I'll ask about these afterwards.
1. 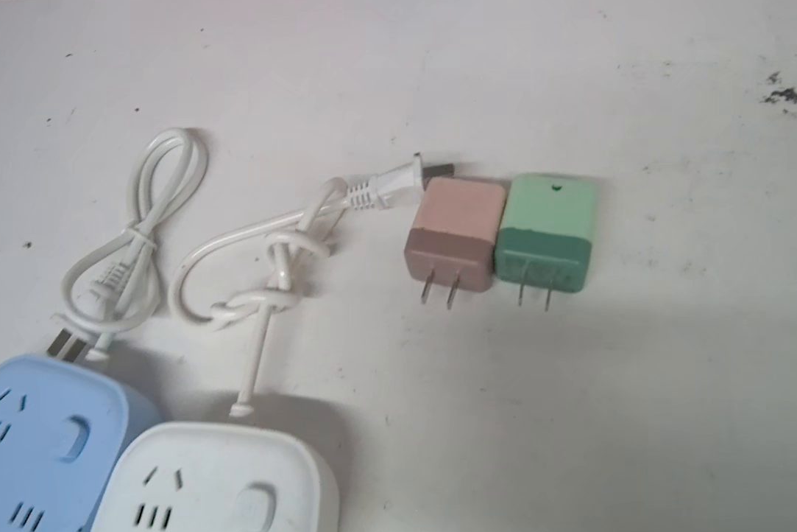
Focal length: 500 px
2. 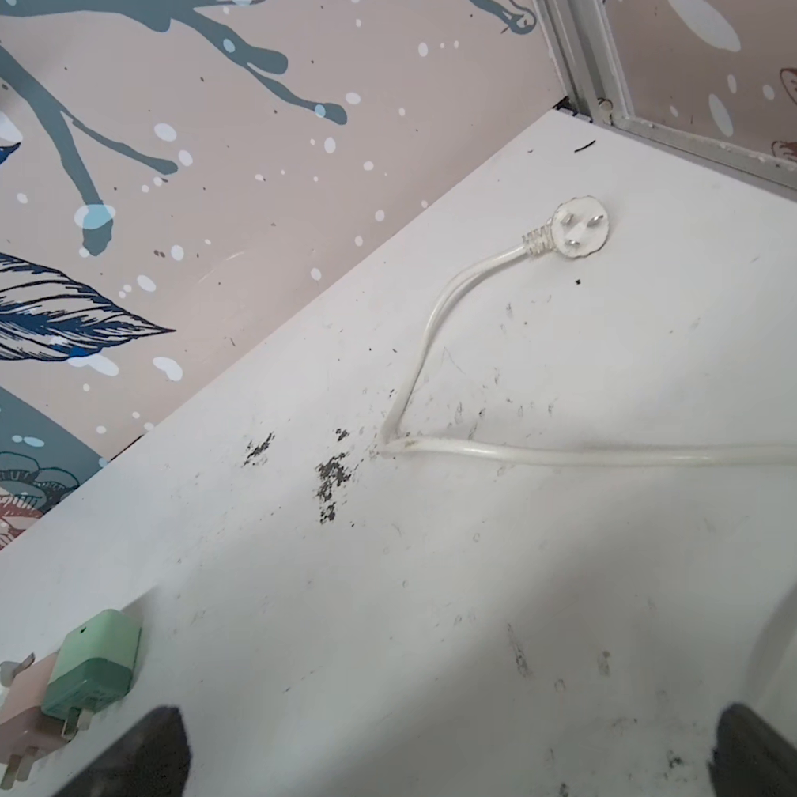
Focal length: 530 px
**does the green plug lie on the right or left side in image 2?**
left

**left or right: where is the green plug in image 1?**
right

